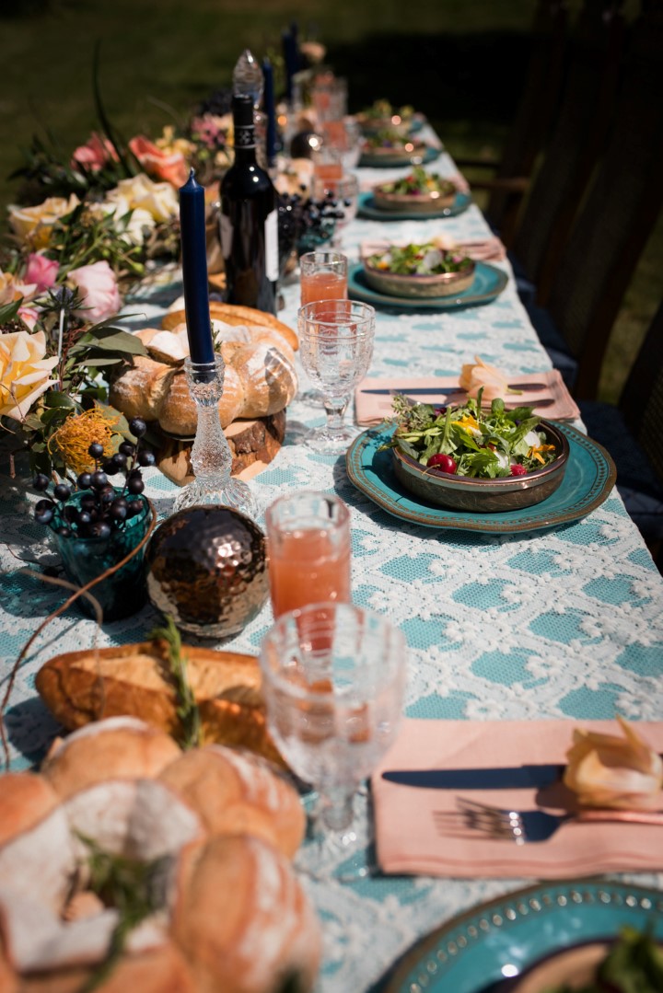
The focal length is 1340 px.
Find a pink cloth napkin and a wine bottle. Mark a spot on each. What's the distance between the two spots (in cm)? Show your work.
Pink cloth napkin: at (402, 384), depth ≈ 160.4 cm
Wine bottle: at (250, 221), depth ≈ 164.4 cm
Gap across the image ≈ 27.5 cm
Depth gap = 164.4 - 160.4 = 4.0 cm
Total distance = √(gap across the image² + depth gap²) = √(27.5² + 4.0²) = 27.8 cm
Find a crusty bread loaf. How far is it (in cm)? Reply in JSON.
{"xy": [157, 695], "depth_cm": 105.3}
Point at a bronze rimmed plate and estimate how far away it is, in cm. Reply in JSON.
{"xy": [544, 514], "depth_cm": 131.5}
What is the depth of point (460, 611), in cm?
122.5
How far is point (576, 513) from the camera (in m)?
1.307
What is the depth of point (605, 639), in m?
1.188
